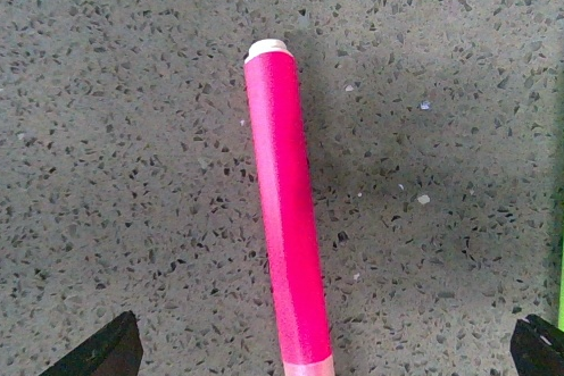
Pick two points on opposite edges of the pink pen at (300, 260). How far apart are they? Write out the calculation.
True size ≈ 1.4 cm
Opposite edges: (270, 264), (318, 258)
Apparent size = √((318 - 270)² + (264 - 258)²) = 48 px
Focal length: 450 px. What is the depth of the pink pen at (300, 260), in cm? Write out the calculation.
Distance = focal length · true size / apparent size = 450 · 1.4 / 48 = 13.1 cm
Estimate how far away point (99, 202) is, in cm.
14.6
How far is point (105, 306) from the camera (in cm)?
14.5
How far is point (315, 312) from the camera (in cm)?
12.9
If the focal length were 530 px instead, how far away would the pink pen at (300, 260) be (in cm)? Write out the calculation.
Distance = focal length · true size / apparent size = 530 · 1.4 / 48 = 15.5 cm
